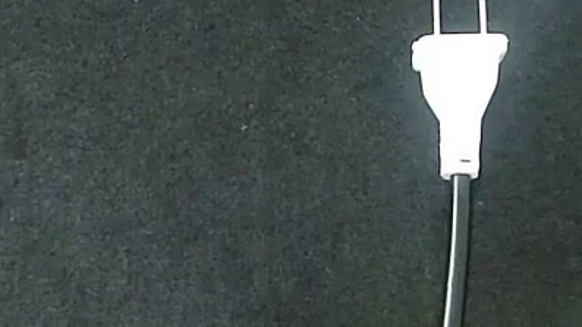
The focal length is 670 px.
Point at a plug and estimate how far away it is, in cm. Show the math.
Location: (456, 62)
Opposite edges: (420, 76), (493, 93)
Size in pixels = sqrt((493 - 420)**2 + (93 - 76)**2) = 75 px
Physical size ~ 2.0 cm
Depth = focal length * physical size / size in pixels = 670 * 2.0 / 75 = 17.9 cm
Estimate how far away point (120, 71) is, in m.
0.198
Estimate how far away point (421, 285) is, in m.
0.174
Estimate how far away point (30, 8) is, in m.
0.207
